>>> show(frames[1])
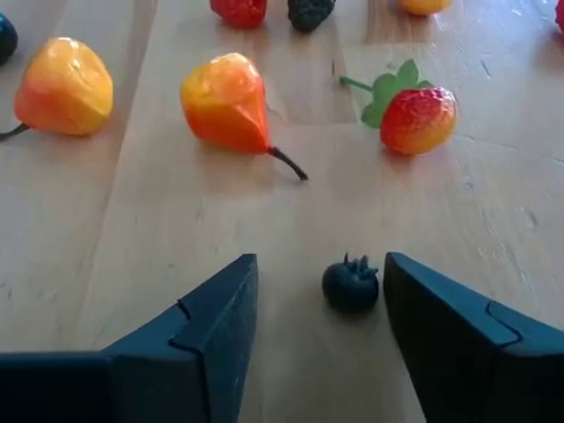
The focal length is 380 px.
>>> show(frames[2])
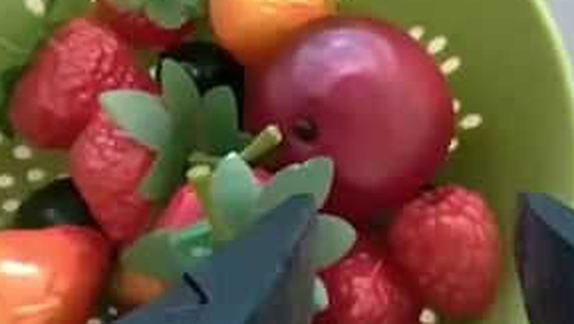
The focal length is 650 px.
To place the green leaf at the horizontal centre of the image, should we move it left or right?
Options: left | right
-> right
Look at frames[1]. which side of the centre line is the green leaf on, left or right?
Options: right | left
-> right
